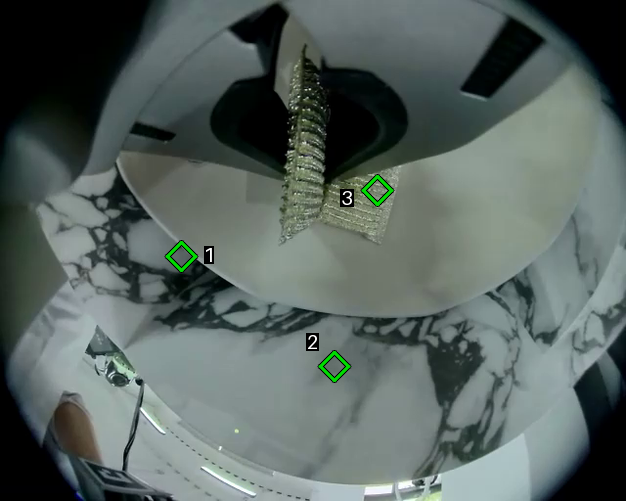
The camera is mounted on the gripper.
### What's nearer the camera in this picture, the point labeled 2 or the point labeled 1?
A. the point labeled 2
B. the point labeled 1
A

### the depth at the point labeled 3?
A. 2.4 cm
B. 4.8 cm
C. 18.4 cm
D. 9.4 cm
D

